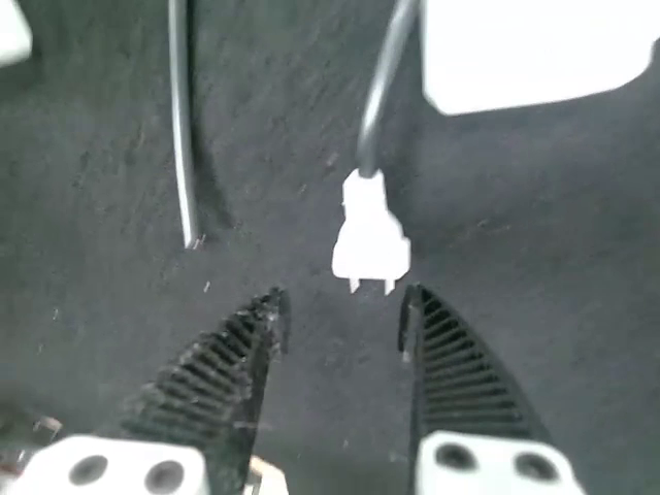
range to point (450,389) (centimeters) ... 9
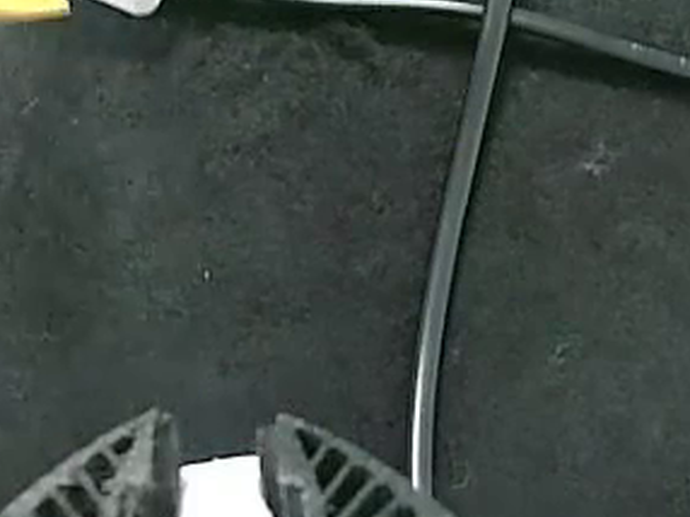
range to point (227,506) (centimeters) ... 12
